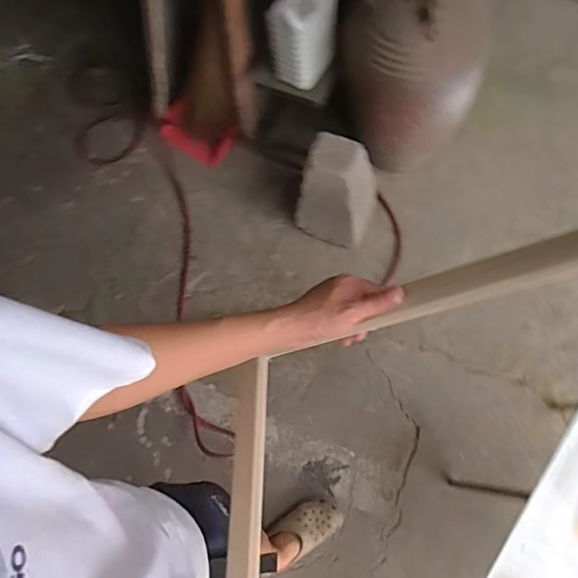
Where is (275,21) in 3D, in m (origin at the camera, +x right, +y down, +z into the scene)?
(-0.024, -0.617, 1.191)

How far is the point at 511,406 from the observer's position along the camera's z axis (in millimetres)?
1322

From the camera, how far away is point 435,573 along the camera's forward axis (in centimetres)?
118.4

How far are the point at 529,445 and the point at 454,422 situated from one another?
21.0 centimetres

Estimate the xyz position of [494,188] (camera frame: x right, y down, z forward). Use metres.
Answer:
(0.710, -0.345, 1.646)

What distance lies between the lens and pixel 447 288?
479mm

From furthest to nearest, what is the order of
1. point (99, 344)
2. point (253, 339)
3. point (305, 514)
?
point (305, 514), point (253, 339), point (99, 344)

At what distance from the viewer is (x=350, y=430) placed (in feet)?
4.409

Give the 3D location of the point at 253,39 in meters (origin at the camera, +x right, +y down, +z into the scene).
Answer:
(-0.085, -0.632, 1.310)

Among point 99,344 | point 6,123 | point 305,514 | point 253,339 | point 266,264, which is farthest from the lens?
point 6,123

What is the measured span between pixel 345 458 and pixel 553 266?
3.327ft

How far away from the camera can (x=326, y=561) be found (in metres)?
1.231

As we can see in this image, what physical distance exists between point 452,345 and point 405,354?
15.3 cm

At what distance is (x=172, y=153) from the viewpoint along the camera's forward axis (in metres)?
1.718

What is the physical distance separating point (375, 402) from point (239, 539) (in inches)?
33.96

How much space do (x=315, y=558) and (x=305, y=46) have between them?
1295 millimetres

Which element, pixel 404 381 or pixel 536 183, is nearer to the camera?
pixel 404 381

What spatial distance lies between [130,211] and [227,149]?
0.373 m

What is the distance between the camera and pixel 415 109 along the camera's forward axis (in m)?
1.299

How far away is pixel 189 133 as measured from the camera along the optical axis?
1.711m

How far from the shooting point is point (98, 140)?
1763 millimetres

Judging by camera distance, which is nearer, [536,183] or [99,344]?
[99,344]

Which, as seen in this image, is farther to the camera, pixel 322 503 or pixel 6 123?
pixel 6 123
